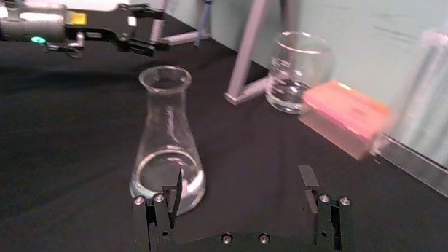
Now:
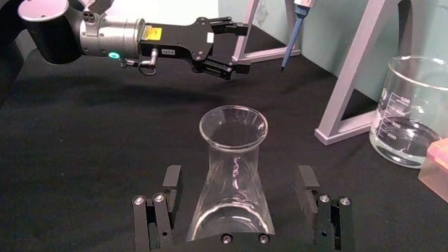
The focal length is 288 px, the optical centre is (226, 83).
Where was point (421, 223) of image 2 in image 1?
[300, 146]
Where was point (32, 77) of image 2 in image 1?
out of view
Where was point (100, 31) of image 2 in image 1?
[22, 16]
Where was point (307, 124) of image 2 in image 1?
[219, 92]
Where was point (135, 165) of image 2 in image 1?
[71, 139]
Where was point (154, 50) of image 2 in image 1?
[80, 33]
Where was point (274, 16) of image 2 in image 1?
[184, 4]
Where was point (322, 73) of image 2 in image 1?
[228, 51]
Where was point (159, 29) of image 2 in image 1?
[84, 14]
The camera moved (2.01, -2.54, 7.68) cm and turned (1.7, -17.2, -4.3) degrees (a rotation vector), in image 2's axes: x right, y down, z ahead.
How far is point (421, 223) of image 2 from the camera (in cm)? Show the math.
Same point in image 1: (300, 146)
Lens distortion: small
Corrected for the turn = (300, 146) rotated by (-1.7, 17.2, 4.3) degrees = (398, 174)
Disparity in y = 174 - 223 = -49 px
Pixels from centre = 174 - 83 = 91 px
Depth = (focal length · move down - pixels from centre · move ahead) / disparity = (288 · (-2.54) - 91 · 7.68) / (-49) = (-731.52 - 698.88) / (-49) = -1430.4 / (-49) = 29.2 cm
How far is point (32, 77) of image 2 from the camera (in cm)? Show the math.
Same point in image 1: out of view, so can't triangulate
Estimated depth ≈ 55.2 cm
